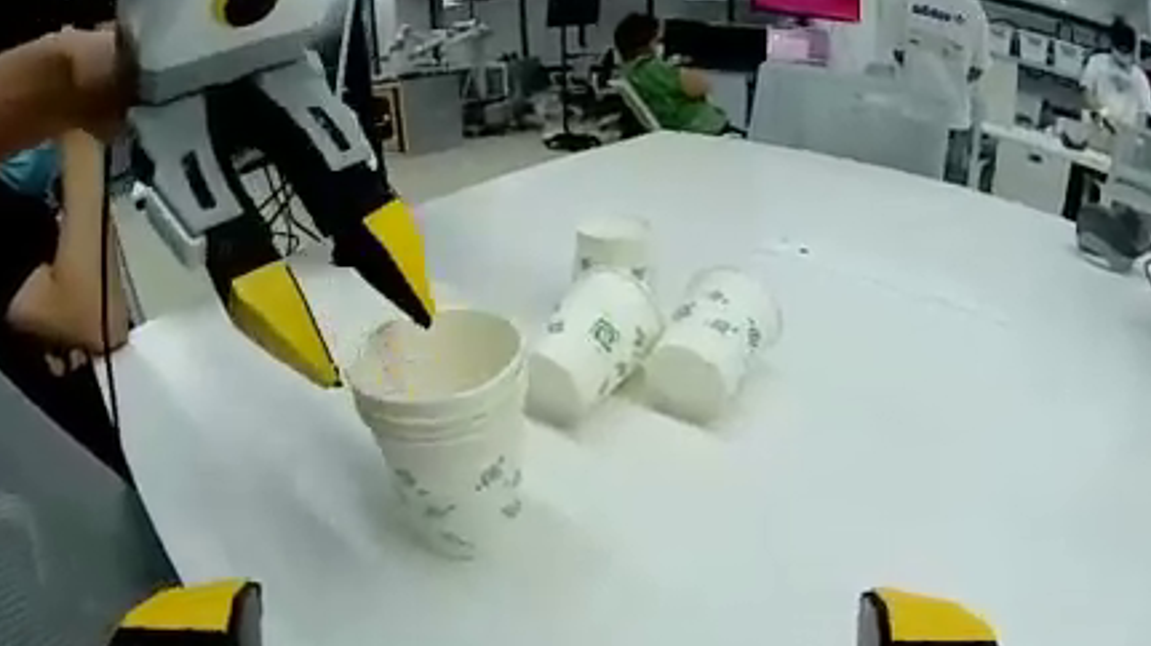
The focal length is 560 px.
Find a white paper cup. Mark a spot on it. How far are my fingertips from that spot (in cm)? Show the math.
Where the fingertips would meet: pixel (601, 552), depth ~ 12.8 cm
White paper cup: pixel (727, 324), depth ~ 32.3 cm
Ahead = object depth - fingertip depth = 32.3 - 12.8 = 19.5 cm
Right of the fingertips ~ 9.1 cm
Down from the fingertips ~ -5.5 cm
Total distance = sqrt(ahead**2 + right**2 + down**2) = sqrt(19.5**2 + 9.1**2 + (-5.5)**2) = 22.2 cm
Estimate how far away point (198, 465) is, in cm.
30.5
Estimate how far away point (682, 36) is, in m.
4.267
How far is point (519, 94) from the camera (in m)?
5.099
